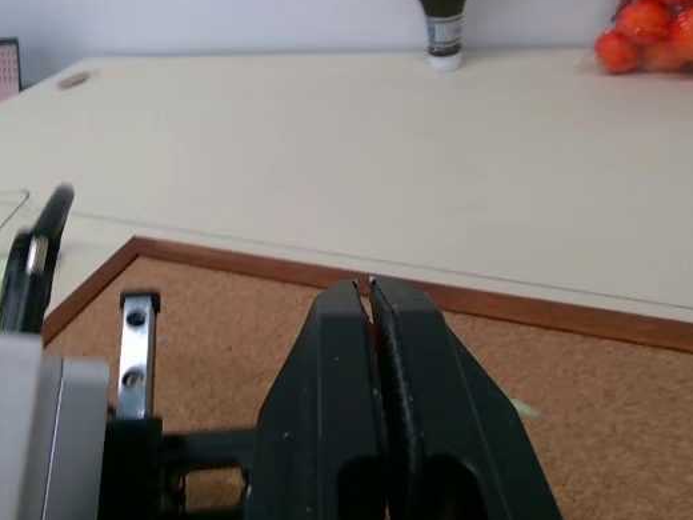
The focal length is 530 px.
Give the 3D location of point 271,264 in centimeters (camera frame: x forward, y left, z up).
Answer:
(32.5, 4.8, -0.3)

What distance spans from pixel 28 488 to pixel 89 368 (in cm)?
2.6

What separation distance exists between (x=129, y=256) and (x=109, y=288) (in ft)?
0.10

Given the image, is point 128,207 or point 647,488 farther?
point 128,207

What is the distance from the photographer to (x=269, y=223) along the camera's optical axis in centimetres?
38.2

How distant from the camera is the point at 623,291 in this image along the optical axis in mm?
288

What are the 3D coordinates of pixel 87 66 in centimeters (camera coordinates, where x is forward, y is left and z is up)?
(81.4, 42.4, 31.7)

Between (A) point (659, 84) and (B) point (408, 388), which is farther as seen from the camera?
(A) point (659, 84)

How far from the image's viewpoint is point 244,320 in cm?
29.1

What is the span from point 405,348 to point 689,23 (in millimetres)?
518

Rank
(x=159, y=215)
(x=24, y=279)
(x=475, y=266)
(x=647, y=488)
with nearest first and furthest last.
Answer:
(x=24, y=279)
(x=647, y=488)
(x=475, y=266)
(x=159, y=215)

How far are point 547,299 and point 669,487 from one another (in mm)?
114

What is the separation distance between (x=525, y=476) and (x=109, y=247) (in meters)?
0.38

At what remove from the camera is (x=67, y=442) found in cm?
9.5

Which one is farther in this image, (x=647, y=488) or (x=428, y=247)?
(x=428, y=247)

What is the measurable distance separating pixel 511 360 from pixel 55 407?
7.96 inches

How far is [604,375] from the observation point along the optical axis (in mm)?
236

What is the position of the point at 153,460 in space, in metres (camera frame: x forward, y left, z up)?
(0.132, 0.050, -0.052)

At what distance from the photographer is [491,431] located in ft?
0.21

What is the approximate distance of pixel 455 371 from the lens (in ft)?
0.23

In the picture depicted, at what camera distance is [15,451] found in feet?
0.28

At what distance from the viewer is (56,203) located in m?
0.15

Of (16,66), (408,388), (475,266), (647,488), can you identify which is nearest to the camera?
(408,388)
